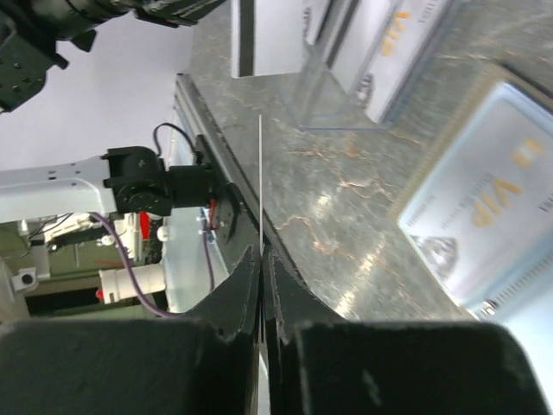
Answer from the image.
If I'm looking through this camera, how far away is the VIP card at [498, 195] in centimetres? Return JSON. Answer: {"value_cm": 16.9}
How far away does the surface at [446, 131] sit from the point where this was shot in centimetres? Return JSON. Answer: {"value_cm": 20.4}
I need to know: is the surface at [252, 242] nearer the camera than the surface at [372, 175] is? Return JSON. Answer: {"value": false}
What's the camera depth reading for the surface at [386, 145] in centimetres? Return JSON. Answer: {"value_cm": 24.5}
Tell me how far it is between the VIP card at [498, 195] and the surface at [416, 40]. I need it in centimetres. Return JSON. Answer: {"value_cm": 10.2}
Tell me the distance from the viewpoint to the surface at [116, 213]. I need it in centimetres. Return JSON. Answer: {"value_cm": 48.8}
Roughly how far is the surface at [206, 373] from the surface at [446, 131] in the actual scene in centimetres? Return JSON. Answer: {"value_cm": 20.4}
